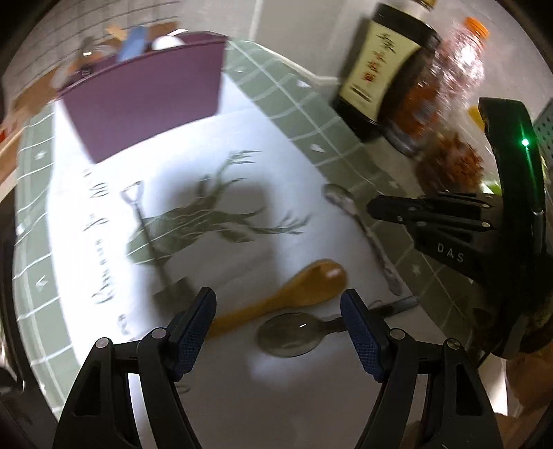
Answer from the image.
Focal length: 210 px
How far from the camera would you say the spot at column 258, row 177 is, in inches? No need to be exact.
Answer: 8 inches
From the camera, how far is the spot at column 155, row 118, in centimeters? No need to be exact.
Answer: 18 centimeters
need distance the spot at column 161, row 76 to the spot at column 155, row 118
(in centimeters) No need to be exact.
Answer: 5 centimeters
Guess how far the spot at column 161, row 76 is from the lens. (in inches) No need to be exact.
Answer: 6 inches
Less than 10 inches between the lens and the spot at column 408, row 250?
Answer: Yes
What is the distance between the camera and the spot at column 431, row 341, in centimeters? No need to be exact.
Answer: 16 centimeters
